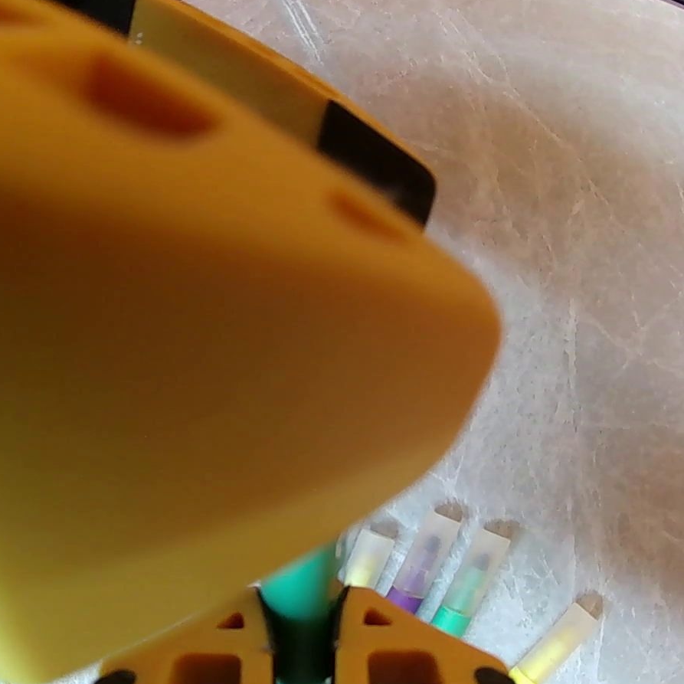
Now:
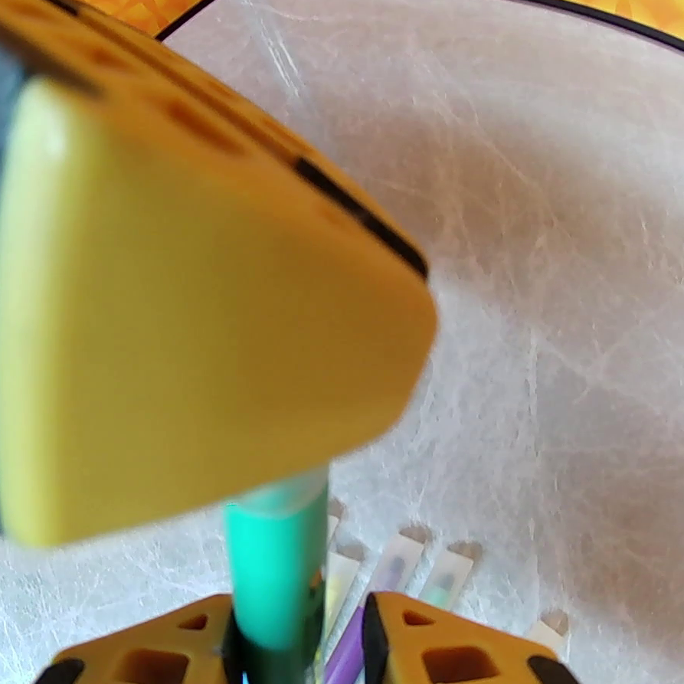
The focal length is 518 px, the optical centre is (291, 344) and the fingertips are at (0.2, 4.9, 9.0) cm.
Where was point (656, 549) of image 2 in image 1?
out of view
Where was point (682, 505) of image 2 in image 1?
out of view
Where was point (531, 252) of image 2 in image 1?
[568, 218]
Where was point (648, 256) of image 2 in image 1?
out of view
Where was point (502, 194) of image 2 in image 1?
[537, 157]
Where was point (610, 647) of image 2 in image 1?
[642, 631]
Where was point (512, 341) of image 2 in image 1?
[550, 310]
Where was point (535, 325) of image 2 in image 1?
[574, 295]
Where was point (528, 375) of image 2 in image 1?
[567, 347]
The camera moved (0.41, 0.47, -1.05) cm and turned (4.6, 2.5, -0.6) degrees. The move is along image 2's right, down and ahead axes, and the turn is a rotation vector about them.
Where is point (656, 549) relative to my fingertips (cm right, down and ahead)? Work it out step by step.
Same point in image 1: out of view, so can't triangulate
Depth by eye ~ 16.5 cm
Right of the camera ~ 15.9 cm
Down from the camera ~ 8.9 cm
Offset = (right, down, depth) - fingertips = (15.9, 8.9, 16.5) - (0.2, 4.9, 9.0) = (15.7, 4.0, 7.5) cm
Between the fingers? no
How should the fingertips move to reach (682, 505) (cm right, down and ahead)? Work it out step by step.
Same point in image 1: out of view, so can't triangulate
Depth by eye ~ 16.7 cm
Right of the camera ~ 17.3 cm
Down from the camera ~ 7.1 cm
Offset = (right, down, depth) - fingertips = (17.3, 7.1, 16.7) - (0.2, 4.9, 9.0) = (17.1, 2.2, 7.7) cm
Between the fingers? no
